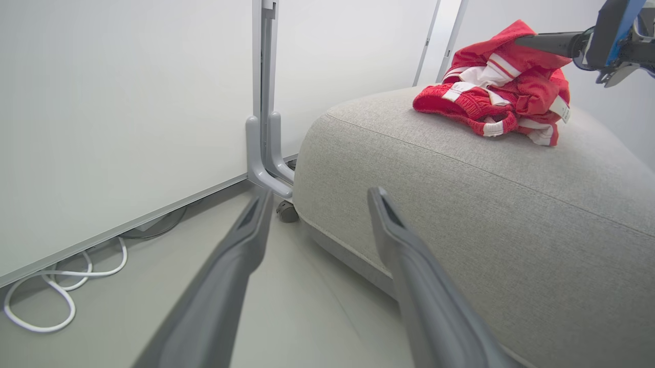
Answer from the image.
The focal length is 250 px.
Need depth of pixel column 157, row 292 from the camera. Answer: 46.2 centimetres
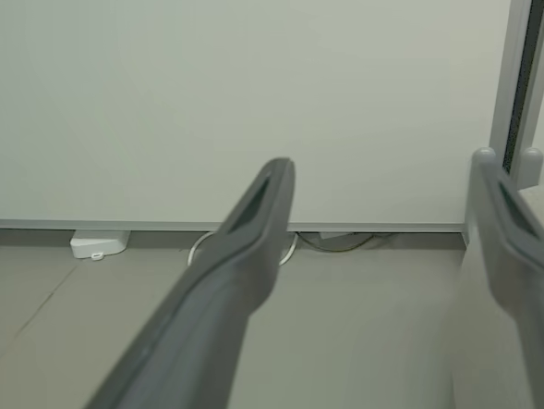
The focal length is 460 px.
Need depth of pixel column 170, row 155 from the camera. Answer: 81.2 centimetres
